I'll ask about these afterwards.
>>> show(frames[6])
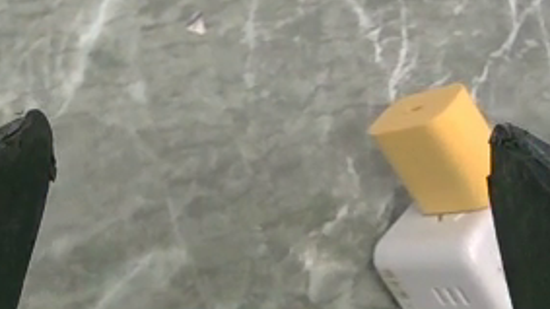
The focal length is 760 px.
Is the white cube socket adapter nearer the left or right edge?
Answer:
Right
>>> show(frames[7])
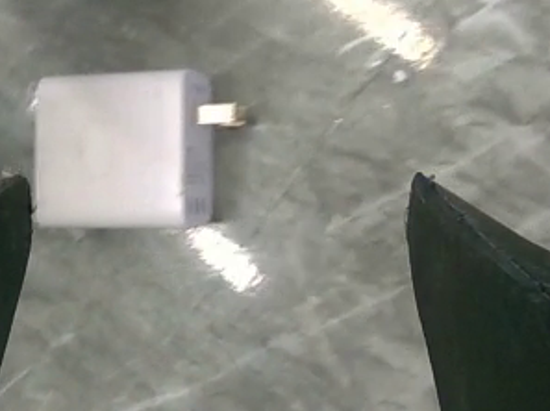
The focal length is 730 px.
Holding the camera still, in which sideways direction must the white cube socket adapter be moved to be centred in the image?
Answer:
Right
